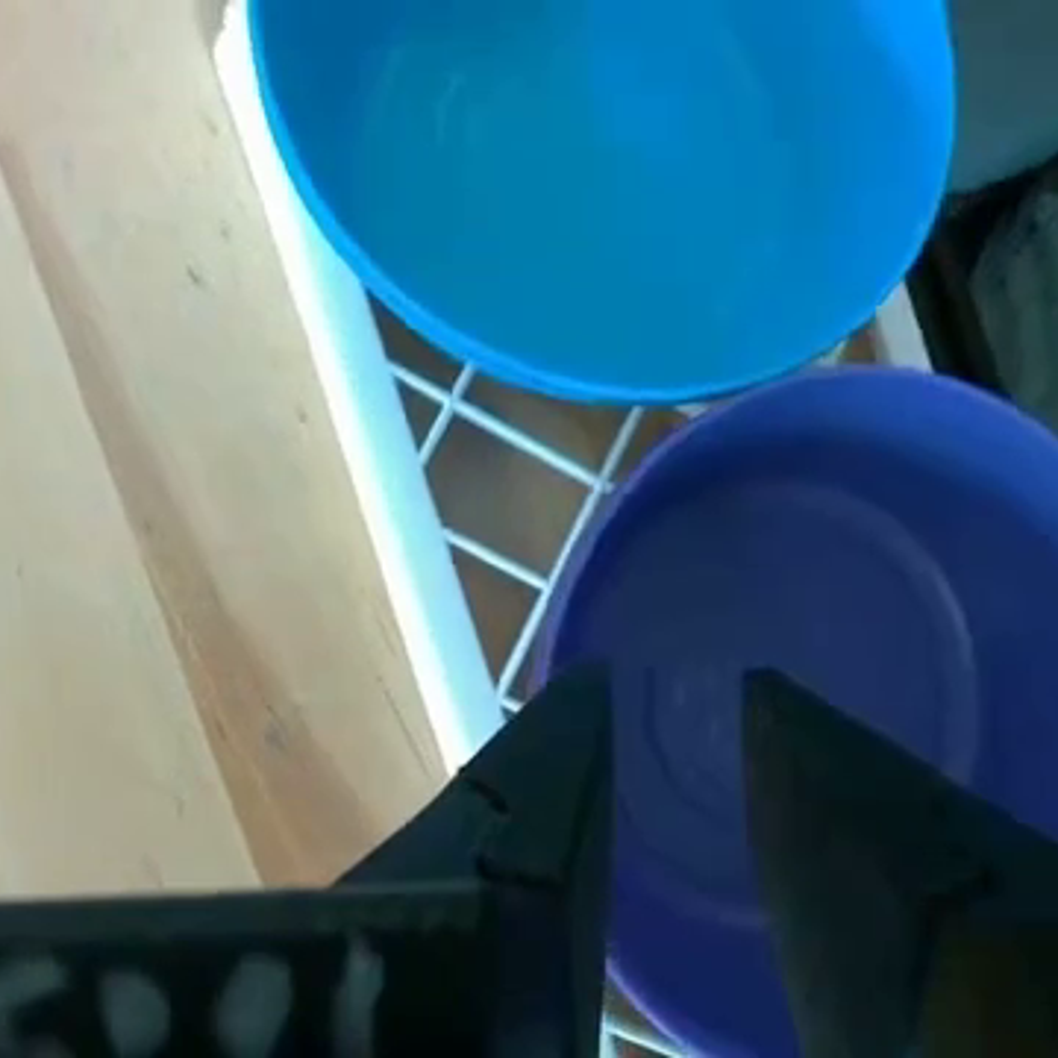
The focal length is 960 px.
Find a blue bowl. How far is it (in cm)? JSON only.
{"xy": [624, 180], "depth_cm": 19.5}
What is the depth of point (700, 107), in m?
0.201
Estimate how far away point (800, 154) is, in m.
0.195
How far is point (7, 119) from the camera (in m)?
0.188
